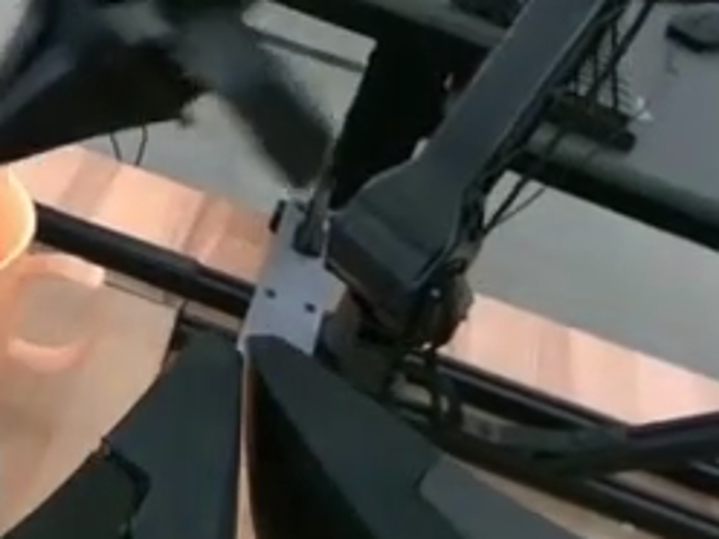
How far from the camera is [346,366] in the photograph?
637 mm

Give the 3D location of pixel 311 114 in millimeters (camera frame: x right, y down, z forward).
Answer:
(-14, -43, 259)

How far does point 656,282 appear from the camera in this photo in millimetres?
2434

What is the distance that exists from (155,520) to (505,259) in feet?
7.418

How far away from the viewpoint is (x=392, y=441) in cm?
8.0

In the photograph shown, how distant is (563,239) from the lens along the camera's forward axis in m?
2.443

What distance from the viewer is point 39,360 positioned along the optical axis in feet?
1.826

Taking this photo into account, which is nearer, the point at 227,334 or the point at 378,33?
the point at 227,334

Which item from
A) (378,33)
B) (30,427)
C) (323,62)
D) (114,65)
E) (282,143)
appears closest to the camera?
(282,143)

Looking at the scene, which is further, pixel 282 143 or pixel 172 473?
pixel 282 143

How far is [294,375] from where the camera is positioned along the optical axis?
3.68 inches

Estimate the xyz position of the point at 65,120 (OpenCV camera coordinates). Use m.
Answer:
(-0.098, -0.050, 0.301)

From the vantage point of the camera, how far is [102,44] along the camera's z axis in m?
0.284

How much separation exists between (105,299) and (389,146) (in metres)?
0.374

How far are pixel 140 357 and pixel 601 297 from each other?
72.91 inches

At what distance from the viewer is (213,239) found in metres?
0.739

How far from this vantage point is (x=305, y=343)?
656 millimetres

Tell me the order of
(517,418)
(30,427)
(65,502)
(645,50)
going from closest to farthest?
(65,502), (30,427), (517,418), (645,50)

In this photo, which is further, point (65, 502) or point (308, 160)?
point (308, 160)

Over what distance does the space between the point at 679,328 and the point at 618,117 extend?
58.38 inches

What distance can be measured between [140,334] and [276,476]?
535 millimetres

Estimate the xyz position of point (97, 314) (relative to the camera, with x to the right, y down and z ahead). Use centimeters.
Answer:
(-17.3, 3.0, 60.3)

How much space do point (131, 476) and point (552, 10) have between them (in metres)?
0.517
